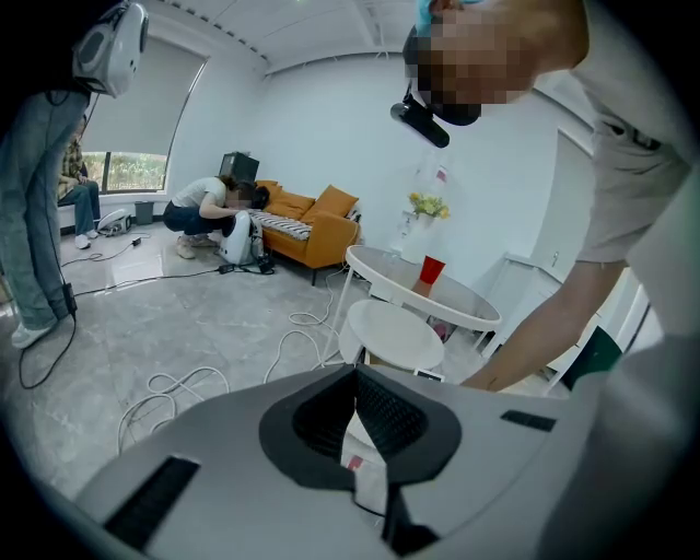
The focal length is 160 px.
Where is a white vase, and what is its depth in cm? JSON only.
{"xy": [417, 244], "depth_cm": 73.8}
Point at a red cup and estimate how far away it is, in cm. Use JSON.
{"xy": [433, 267], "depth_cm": 44.7}
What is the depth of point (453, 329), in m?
1.014
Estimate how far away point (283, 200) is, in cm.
158.1
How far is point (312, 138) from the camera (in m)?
1.514
